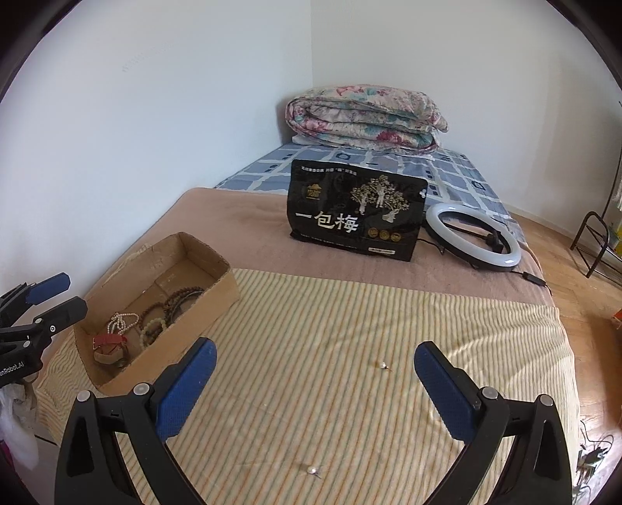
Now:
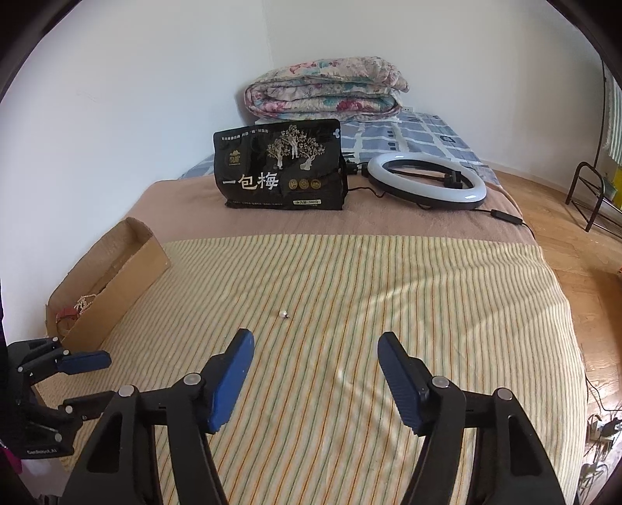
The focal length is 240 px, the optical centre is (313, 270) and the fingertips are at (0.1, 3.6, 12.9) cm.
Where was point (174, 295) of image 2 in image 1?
[254, 335]
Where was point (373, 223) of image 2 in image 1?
[438, 279]
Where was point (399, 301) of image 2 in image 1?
[466, 355]
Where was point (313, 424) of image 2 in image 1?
[413, 455]
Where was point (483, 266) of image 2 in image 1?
[520, 326]
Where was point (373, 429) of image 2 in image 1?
[453, 452]
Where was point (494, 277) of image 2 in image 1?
[526, 336]
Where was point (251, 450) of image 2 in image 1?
[364, 483]
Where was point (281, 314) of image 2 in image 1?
[380, 365]
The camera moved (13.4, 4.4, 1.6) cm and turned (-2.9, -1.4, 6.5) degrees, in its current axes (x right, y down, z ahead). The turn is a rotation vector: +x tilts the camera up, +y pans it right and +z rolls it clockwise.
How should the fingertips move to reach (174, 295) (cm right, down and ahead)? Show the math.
In image 1: (254, 335)
Lens distortion: too large to triangulate
Depth ≈ 29.5 cm
Right of the camera ≈ -19.5 cm
Down from the camera ≈ 3.5 cm
Offset = (right, down, depth) - fingertips = (-19.5, 3.5, 29.5) - (0.1, 3.6, 12.9) = (-19.6, -0.1, 16.6) cm
Is that point where the fingertips would close? no
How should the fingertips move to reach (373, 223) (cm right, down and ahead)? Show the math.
In image 1: (438, 279)
Lens distortion: too large to triangulate
Depth ≈ 35.3 cm
Right of the camera ≈ 9.1 cm
Down from the camera ≈ -7.2 cm
Offset = (right, down, depth) - fingertips = (9.1, -7.2, 35.3) - (0.1, 3.6, 12.9) = (9.0, -10.8, 22.4) cm
Is that point where the fingertips would close? no
